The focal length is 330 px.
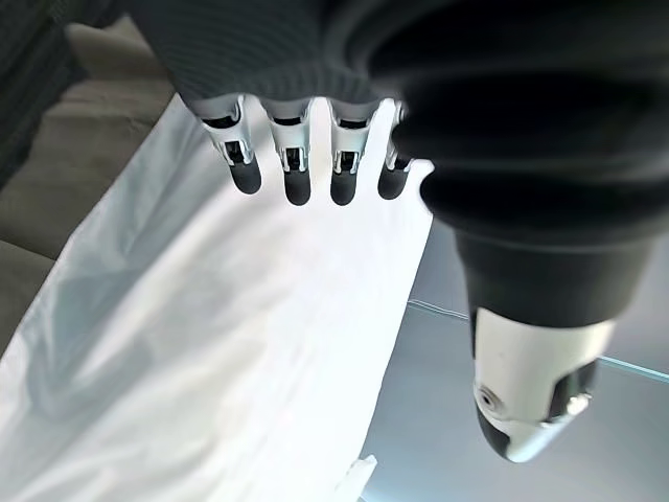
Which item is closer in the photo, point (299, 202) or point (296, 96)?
point (296, 96)

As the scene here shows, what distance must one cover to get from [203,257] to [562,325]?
0.234 metres

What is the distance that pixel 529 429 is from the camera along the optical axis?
0.278 feet

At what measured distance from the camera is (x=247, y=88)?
0.078 m

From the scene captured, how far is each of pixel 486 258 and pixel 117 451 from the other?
0.830 ft

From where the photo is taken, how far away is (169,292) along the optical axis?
9.36 inches

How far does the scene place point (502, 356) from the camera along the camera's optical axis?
76 millimetres

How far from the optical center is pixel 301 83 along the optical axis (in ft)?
0.241

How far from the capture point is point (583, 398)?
0.254 ft

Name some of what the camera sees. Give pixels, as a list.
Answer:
- white cloth (210,366)

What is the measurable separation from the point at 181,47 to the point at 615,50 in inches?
2.94

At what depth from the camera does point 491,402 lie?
8.6cm

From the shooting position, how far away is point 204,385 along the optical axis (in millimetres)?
228

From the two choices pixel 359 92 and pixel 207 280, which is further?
pixel 207 280

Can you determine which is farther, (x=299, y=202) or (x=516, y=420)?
(x=299, y=202)

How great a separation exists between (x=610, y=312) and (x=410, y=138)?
51mm

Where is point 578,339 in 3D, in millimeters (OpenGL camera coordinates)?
(47, -14, -65)

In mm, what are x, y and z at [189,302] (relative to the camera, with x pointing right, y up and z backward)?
(-110, -25, -238)
